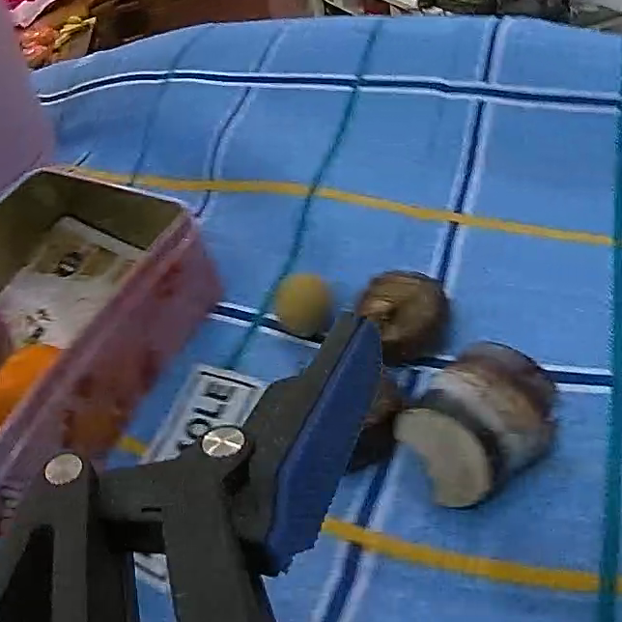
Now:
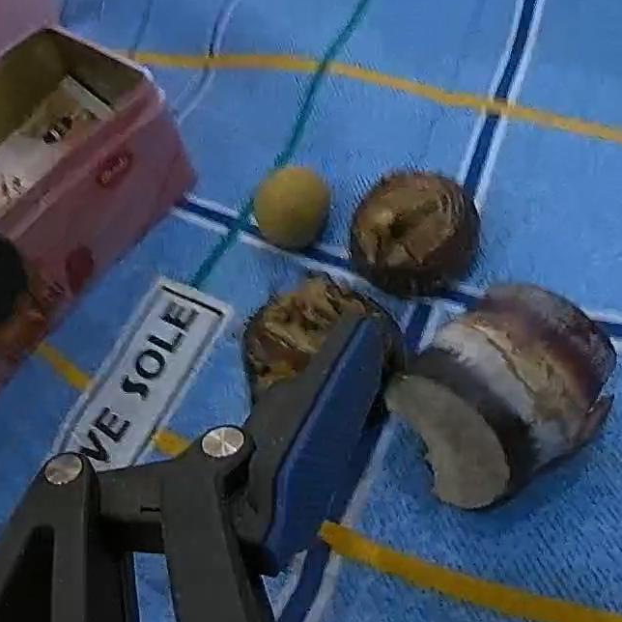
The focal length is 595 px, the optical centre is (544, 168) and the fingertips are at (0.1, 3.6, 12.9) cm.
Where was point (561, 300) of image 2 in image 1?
[515, 352]
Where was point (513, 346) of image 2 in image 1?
[486, 384]
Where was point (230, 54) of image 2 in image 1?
[230, 180]
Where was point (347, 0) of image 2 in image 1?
[326, 132]
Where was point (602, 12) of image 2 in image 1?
[536, 132]
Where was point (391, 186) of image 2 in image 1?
[381, 283]
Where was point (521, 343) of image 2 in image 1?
[490, 381]
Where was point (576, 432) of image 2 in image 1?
[534, 446]
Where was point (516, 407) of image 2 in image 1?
[490, 424]
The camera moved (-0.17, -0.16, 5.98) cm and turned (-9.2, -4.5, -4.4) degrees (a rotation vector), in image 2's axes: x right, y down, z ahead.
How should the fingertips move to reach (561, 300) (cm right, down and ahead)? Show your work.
Same point in image 1: (515, 352)
Lens distortion: too large to triangulate
Depth ≈ 13.0 cm
Right of the camera = (x − centre x) × depth / focal length = (561 − 544) × 13.0 / 595 = 0.4 cm
Down from the camera = (y − centre y) × depth / focal length = (300 − 168) × 13.0 / 595 = 2.9 cm
From the fingertips = (right, down, depth) − fingertips = (0.4, 2.9, 13.0) − (0.1, 3.6, 12.9) = (0.3, -0.7, 0.1) cm
Between the fingers? yes
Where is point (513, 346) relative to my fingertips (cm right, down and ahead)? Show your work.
Same point in image 1: (486, 384)
Lens distortion: too large to triangulate
Depth ≈ 12.0 cm
Right of the camera = (x − centre x) × depth / focal length = (513 − 544) × 12.0 / 595 = -0.6 cm
Down from the camera = (y − centre y) × depth / focal length = (346 − 168) × 12.0 / 595 = 3.6 cm
From the fingertips = (right, down, depth) − fingertips = (-0.6, 3.6, 12.0) − (0.1, 3.6, 12.9) = (-0.7, 0.0, -0.9) cm
Between the fingers? yes
